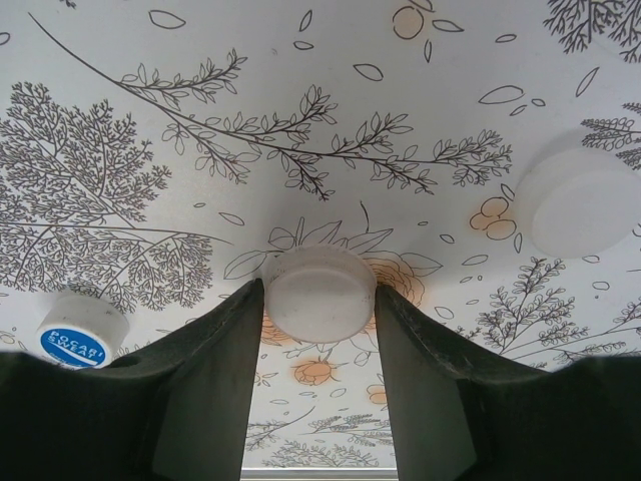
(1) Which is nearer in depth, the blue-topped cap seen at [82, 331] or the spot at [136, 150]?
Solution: spot at [136, 150]
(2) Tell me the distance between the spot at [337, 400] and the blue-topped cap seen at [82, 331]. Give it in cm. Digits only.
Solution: 12
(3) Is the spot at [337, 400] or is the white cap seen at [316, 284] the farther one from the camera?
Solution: spot at [337, 400]
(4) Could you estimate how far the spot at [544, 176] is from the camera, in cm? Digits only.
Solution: 11
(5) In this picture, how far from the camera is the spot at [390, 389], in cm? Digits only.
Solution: 12
